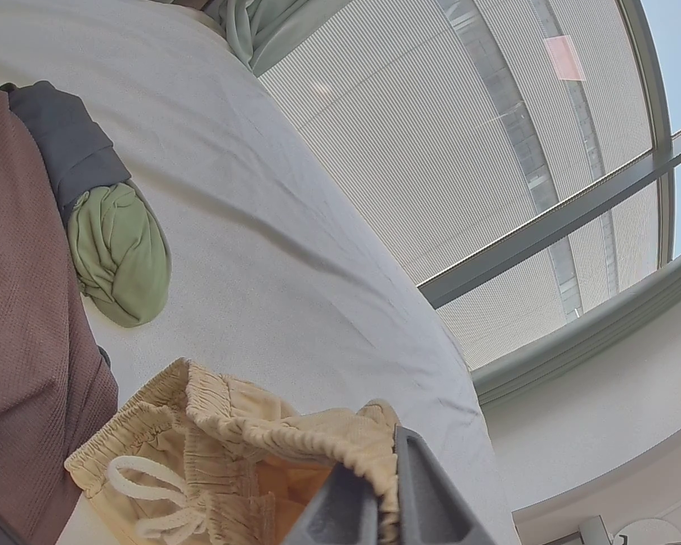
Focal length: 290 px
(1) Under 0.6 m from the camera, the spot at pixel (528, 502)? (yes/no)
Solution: no
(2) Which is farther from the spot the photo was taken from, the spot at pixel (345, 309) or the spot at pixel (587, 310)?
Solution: the spot at pixel (587, 310)
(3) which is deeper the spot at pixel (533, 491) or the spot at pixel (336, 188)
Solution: the spot at pixel (533, 491)
